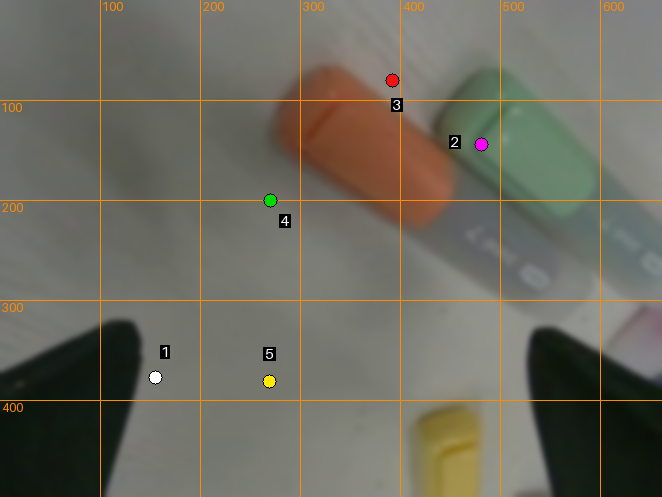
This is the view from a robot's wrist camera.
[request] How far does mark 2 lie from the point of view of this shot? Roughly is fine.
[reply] 0.16 m
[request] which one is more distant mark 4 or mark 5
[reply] mark 5
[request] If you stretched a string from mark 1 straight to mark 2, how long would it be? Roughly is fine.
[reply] 0.11 m
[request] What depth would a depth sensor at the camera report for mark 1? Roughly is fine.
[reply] 0.19 m
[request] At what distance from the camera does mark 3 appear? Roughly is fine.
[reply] 0.16 m
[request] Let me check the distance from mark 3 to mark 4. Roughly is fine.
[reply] 0.04 m
